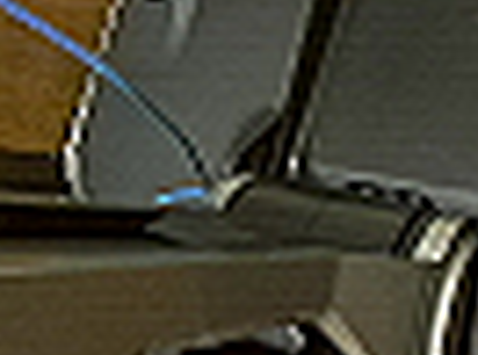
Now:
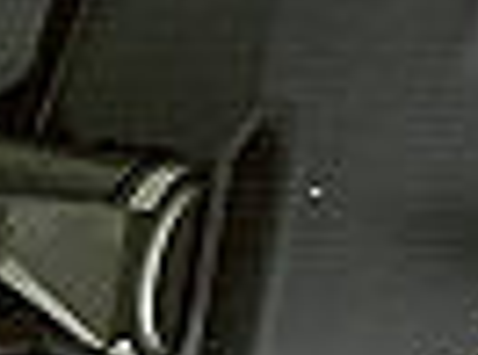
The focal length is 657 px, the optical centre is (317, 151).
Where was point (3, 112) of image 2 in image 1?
[260, 156]
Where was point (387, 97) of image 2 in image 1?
out of view
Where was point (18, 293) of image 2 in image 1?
[331, 344]
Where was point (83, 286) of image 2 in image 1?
[387, 338]
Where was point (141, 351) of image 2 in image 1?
out of view
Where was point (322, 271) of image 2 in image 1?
out of view
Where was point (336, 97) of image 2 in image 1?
out of view
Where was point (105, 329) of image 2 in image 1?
out of view
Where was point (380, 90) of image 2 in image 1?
out of view
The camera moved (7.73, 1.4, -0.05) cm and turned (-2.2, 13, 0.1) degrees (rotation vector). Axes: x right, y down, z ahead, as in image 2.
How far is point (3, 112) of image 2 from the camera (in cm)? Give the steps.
In image 1: (260, 156)
Lens distortion: small
Corrected for the turn = (260, 156) rotated by (2.2, -13, -0.1) degrees = (104, 131)
Parallax in x = 104 - 3 = 101 px
Pixels from centre = 104 - 317 = -213 px
Depth = (focal length * move right - pixels from centre * move ahead) / parallax = (657 * 7.73 - (-213) * (-0.05)) / 101 = (5078.61 - 10.65) / 101 = 5067.96 / 101 = 50.2 cm
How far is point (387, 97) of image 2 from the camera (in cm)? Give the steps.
In image 1: out of view, so can't triangulate
Depth by eye ≈ 43.2 cm
